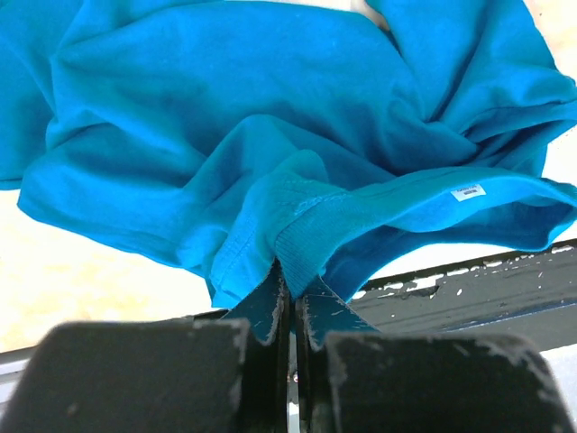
**From where the camera is, is the surface at (x=404, y=56) the more distant one compared to the surface at (x=218, y=409)?
1) Yes 2) No**
1) Yes

**At what distance from the camera does the surface at (x=31, y=111) appear?
1) 0.219 metres 2) 0.104 metres**
1) 0.219 metres

**please estimate depth for the surface at (x=66, y=300)
1) 0.121 metres 2) 0.186 metres 3) 0.286 metres**
3) 0.286 metres

**Along the viewing direction, how far away is the surface at (x=77, y=166)?
1) 0.213 metres 2) 0.604 metres 3) 0.358 metres 4) 0.126 metres**
1) 0.213 metres

**What's the distance from my viewpoint to the surface at (x=185, y=73)?
1) 0.146 metres 2) 0.212 metres 3) 0.310 metres**
2) 0.212 metres

**Give me the range from the camera to the surface at (x=302, y=92).
1) 0.223 metres 2) 0.543 metres 3) 0.348 metres**
1) 0.223 metres

